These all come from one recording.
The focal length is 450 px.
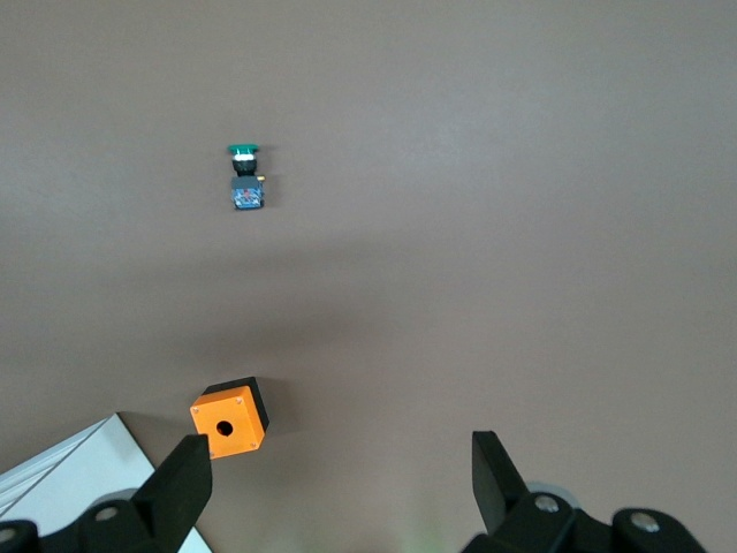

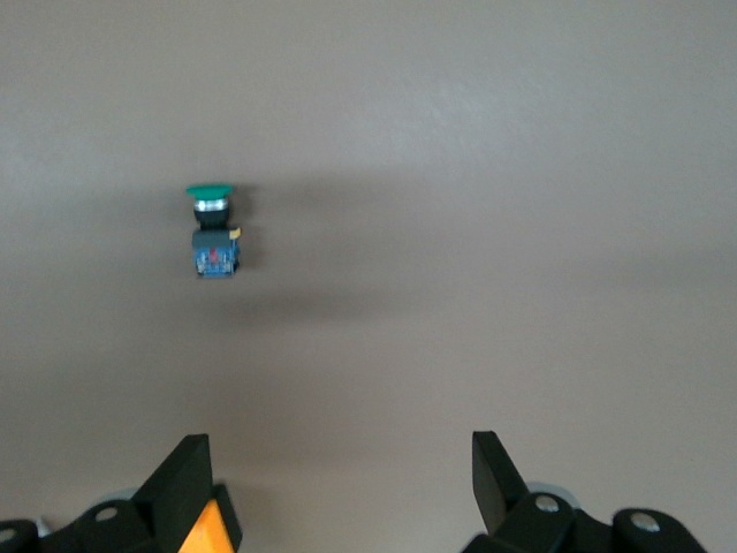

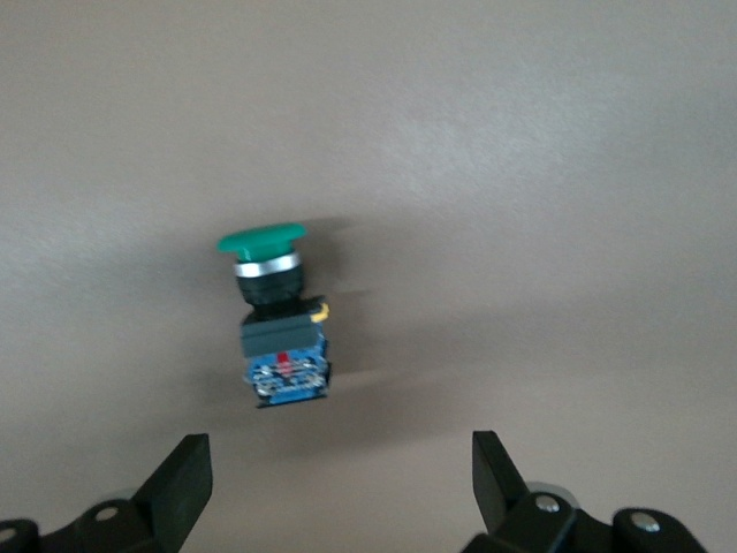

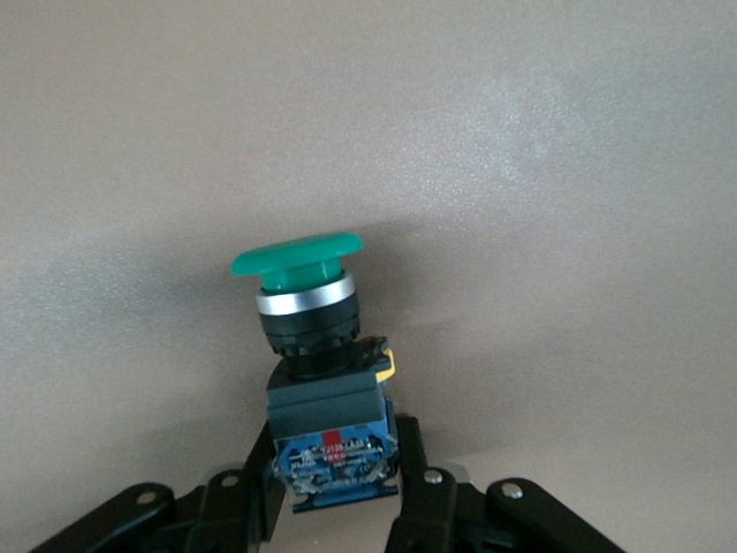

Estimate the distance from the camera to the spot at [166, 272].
15.3 cm.

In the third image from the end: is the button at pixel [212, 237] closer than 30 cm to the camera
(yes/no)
No.

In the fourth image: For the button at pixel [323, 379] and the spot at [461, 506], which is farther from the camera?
The button at pixel [323, 379].

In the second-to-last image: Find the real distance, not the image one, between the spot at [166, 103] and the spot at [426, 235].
13.6 cm.

